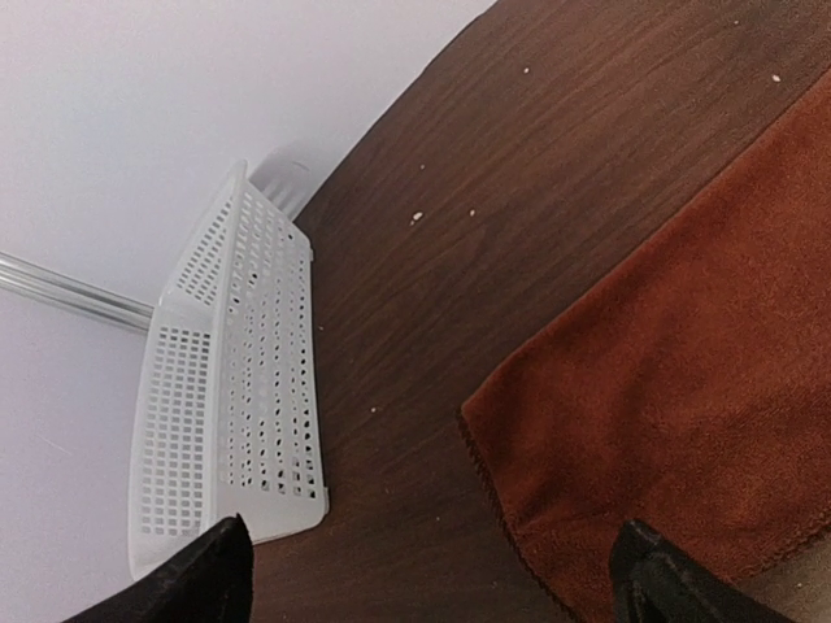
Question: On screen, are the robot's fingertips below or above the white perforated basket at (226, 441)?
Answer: In the picture, the robot's fingertips are below the white perforated basket at (226, 441).

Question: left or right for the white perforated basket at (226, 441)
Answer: Going by the photo, left.

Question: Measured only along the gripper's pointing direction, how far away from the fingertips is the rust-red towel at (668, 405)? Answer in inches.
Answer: Around 2.5 inches forward.

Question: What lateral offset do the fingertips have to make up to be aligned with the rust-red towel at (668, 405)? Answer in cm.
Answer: Looks like 9.4 centimeters to the right.

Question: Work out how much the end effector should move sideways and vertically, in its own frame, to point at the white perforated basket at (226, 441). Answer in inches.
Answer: Move the gripper 4.4 inches to the left and 2.5 inches down.

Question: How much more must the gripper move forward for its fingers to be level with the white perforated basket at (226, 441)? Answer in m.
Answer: Roughly 0.109 meters ahead of the tips.

